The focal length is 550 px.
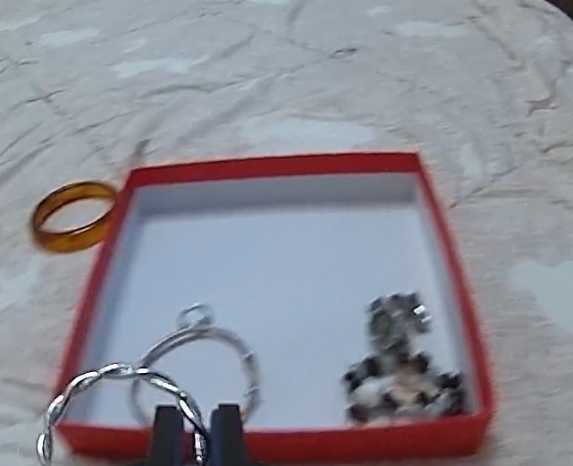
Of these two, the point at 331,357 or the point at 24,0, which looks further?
the point at 24,0

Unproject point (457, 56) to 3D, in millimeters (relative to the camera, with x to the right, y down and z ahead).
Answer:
(203, -204, 597)

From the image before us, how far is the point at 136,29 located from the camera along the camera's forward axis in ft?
2.55

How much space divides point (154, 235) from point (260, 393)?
0.15 m

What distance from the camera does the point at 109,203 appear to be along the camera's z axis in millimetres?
410

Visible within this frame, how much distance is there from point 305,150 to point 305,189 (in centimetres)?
6.8

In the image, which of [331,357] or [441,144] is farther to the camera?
[441,144]

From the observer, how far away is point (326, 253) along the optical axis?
354 millimetres

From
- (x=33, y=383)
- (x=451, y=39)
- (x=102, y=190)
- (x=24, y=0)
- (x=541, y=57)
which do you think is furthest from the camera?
(x=24, y=0)

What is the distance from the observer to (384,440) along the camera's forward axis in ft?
0.73

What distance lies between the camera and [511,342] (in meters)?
0.28

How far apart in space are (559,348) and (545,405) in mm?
40

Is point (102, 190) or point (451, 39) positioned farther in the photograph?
point (451, 39)

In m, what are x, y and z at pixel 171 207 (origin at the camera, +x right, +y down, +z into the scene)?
(-0.083, -0.018, 0.391)

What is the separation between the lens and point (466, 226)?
1.185ft

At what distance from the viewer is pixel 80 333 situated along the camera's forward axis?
0.28 meters

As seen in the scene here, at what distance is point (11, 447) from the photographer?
0.809ft

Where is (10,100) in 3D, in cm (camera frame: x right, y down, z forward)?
(-33.9, -17.3, 61.3)

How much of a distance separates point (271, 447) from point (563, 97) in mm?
433

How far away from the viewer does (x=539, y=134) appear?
0.45 m

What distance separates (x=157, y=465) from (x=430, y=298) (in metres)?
0.25

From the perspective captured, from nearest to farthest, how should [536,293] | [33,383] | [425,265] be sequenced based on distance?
[33,383] → [536,293] → [425,265]

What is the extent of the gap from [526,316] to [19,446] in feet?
0.95
